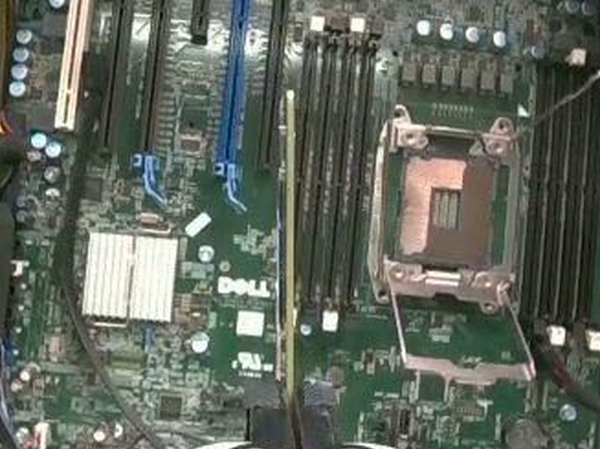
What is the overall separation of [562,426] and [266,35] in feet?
0.841

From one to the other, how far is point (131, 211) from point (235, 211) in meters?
0.054

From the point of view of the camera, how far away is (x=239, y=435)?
1.212ft

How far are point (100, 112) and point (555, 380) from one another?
264 millimetres

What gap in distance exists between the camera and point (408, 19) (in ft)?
1.257

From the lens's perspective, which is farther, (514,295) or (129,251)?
(514,295)

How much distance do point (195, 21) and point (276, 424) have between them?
269 millimetres

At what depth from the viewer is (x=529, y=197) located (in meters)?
0.388

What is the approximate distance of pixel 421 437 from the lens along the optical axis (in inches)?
15.05

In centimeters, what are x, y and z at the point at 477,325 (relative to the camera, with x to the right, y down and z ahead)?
(9.2, 5.2, 38.6)

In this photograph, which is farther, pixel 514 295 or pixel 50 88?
pixel 514 295

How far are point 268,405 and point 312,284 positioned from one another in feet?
0.731

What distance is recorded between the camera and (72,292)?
1.169ft

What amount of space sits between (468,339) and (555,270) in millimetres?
58

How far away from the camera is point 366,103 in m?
0.377

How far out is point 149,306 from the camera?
1.176ft

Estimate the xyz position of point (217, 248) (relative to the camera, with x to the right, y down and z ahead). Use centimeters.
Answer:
(-4.3, 1.2, 37.1)

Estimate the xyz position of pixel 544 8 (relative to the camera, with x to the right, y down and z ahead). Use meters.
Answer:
(0.132, -0.117, 0.392)

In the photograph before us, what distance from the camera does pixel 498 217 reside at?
0.386 m

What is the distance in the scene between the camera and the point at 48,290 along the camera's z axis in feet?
1.185
